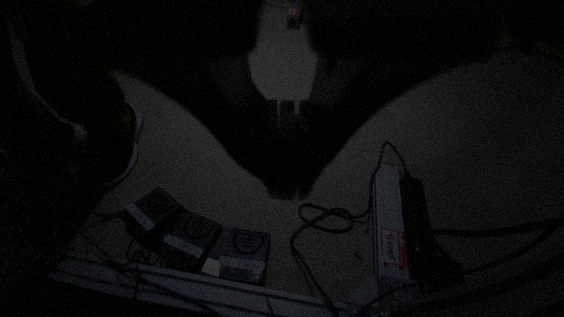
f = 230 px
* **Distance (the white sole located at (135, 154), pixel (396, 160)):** 778 mm
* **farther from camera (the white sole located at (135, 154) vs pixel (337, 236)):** the white sole located at (135, 154)
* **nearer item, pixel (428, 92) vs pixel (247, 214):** pixel (247, 214)
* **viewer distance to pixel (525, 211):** 629 mm
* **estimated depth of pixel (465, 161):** 728 mm
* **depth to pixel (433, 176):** 693 mm
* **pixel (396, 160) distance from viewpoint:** 725 mm
